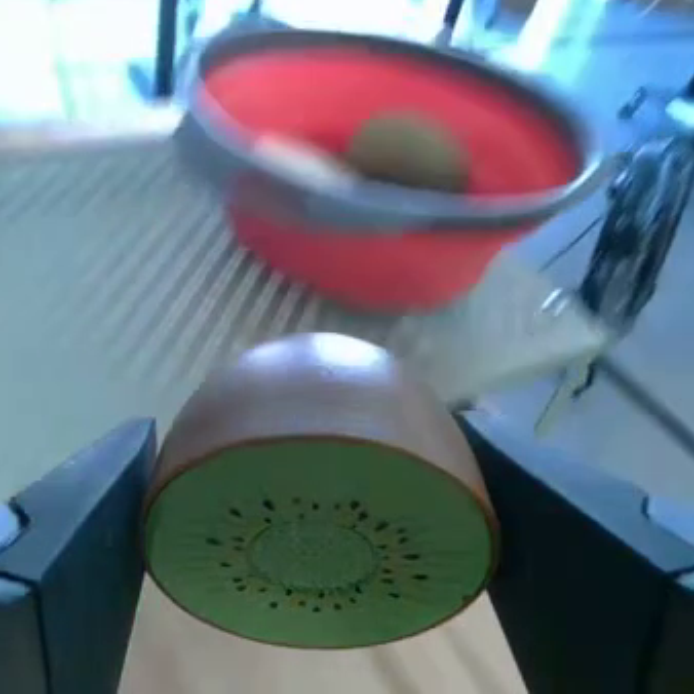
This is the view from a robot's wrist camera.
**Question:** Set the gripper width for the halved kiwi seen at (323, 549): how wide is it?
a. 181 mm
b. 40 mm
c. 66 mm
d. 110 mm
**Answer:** b.

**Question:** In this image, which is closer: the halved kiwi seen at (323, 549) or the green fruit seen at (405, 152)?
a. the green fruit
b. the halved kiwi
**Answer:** b.

